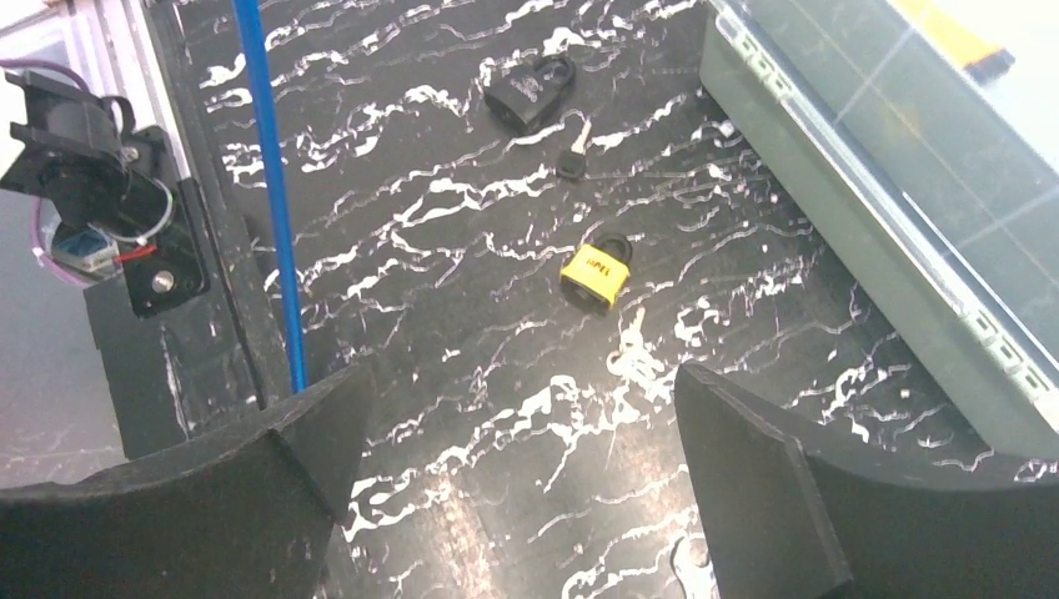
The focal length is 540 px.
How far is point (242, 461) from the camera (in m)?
0.08
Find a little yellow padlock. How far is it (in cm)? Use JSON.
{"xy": [593, 275], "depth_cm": 43.6}
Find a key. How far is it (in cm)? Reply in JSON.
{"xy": [571, 165], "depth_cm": 49.5}
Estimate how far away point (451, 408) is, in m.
0.44
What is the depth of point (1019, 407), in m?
0.34
